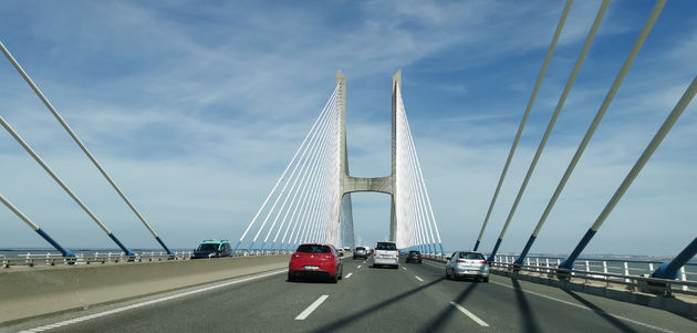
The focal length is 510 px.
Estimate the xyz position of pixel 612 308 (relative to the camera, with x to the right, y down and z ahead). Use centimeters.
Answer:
(594, 319, 1144)

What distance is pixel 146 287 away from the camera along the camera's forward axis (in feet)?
34.8

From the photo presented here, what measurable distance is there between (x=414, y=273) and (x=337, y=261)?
27.9ft

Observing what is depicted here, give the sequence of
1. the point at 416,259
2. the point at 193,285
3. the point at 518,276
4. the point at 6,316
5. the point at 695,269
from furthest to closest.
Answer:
1. the point at 416,259
2. the point at 518,276
3. the point at 695,269
4. the point at 193,285
5. the point at 6,316

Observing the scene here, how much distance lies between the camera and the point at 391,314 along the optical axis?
8.76m

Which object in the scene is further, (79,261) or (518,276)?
(79,261)

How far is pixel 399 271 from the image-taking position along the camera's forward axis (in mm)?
25750

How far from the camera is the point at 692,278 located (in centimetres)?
1498

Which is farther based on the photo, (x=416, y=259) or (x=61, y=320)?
(x=416, y=259)

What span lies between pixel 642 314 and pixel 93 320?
395 inches

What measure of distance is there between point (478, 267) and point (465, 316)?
37.7 ft

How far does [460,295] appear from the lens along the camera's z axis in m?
12.9

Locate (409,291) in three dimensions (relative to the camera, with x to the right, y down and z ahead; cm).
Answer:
(165, 337, 1370)

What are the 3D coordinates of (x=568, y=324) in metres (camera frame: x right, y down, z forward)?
(3.55, 2.56, 8.23)

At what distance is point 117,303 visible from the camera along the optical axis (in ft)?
30.1

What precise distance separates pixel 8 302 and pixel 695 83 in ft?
44.9

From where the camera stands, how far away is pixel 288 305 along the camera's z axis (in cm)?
958

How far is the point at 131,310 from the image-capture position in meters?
8.36

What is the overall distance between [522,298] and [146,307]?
8.96 m

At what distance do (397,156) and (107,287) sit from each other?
43575mm

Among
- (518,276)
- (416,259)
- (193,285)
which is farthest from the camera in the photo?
(416,259)

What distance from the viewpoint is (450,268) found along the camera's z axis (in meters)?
21.0

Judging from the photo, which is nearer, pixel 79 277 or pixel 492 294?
pixel 79 277
